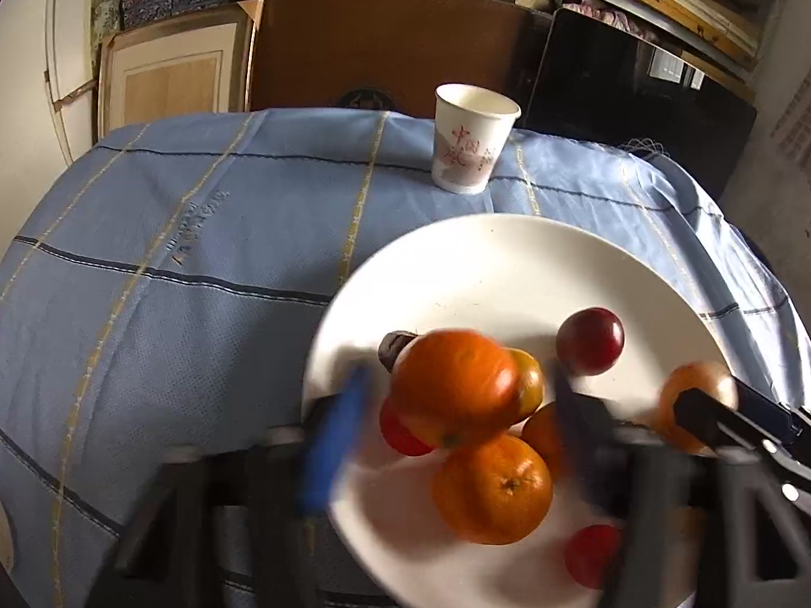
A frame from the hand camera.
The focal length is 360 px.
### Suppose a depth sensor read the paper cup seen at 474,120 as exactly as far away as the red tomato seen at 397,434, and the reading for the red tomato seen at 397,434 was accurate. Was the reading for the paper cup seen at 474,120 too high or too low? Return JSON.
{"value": "too low"}

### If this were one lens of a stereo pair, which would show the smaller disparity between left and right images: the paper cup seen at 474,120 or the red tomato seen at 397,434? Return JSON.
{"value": "the paper cup"}

